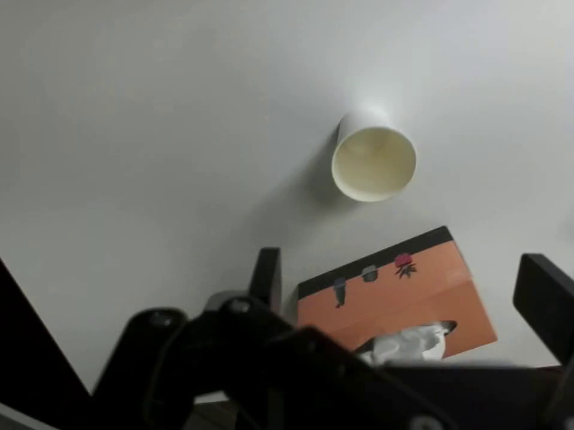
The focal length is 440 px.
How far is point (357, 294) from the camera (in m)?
0.583
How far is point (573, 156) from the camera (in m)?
0.569
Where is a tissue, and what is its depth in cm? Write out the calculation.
Pixel: (408, 344)
Edge pixels: (362, 347), (444, 340)
Apparent span = √((444 - 362)² + (347 - 340)²) = 82 px
Actual span ≈ 10.7 cm
Depth = focal length × actual span / apparent span = 440 × 10.7 / 82 = 57.4 cm
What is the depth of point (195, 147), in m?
0.552
